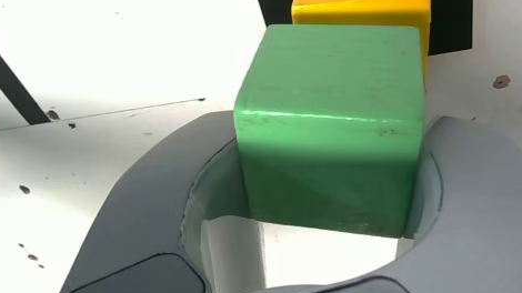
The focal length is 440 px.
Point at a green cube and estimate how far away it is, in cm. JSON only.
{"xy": [329, 107], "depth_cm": 9.2}
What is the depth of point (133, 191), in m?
0.092
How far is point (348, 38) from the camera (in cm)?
11.0
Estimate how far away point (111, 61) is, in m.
0.257
